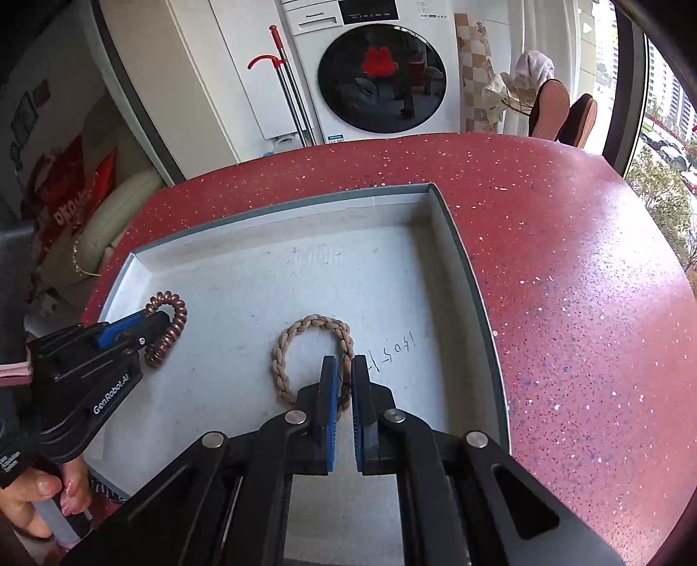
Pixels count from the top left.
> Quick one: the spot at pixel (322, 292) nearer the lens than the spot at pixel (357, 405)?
no
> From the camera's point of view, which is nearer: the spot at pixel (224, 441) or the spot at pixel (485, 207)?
the spot at pixel (224, 441)
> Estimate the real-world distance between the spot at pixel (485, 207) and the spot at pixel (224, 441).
about 23.4cm
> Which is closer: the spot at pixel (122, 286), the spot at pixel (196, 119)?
the spot at pixel (122, 286)
